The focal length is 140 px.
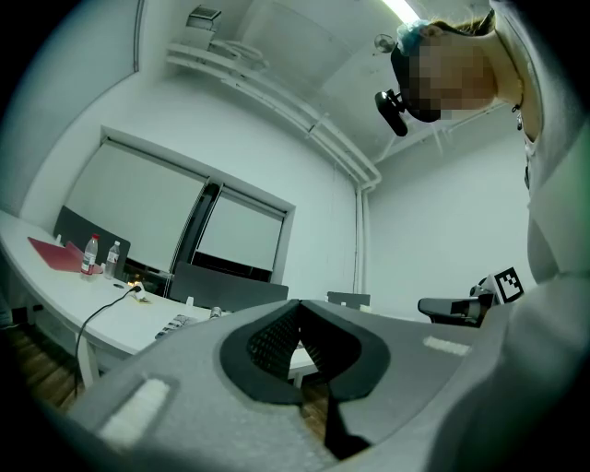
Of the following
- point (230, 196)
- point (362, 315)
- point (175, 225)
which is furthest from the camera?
point (230, 196)

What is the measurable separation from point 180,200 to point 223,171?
0.42 m

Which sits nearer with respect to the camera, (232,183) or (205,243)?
(205,243)

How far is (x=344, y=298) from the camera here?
1.33m

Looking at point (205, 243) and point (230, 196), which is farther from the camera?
point (230, 196)

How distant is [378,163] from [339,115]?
120.7 cm

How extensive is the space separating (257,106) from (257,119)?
299mm

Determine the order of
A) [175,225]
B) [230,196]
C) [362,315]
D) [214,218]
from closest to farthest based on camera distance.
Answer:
[362,315] → [175,225] → [214,218] → [230,196]

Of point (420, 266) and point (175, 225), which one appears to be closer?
point (175, 225)

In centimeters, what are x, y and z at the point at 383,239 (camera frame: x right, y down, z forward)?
(126.7, 8.9, 184.6)

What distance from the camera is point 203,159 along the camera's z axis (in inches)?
36.85

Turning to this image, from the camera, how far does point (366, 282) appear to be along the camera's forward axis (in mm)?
1701

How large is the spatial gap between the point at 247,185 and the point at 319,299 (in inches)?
50.15

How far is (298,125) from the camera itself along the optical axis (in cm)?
143.7

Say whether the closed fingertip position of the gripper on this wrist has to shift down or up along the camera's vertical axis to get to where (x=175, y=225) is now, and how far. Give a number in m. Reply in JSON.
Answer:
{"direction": "up", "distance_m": 0.113}

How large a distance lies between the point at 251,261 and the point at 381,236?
1808mm

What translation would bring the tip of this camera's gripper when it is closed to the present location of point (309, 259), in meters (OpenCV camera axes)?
(0.118, 0.203, 1.223)

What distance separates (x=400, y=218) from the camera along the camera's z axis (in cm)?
174.1

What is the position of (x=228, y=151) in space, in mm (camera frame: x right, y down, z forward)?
(-614, -737, 1078)

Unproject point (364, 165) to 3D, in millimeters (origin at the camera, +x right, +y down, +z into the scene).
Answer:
(1206, -1199, 2178)

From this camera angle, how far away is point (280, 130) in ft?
5.01

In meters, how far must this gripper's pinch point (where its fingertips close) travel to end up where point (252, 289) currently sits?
0.91

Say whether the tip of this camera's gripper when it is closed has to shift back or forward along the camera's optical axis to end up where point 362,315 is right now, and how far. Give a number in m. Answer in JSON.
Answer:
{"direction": "back", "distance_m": 0.035}

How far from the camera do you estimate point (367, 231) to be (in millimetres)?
1960

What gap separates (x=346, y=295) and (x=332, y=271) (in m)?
0.30

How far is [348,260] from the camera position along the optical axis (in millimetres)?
1692

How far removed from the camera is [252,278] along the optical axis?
3.917ft
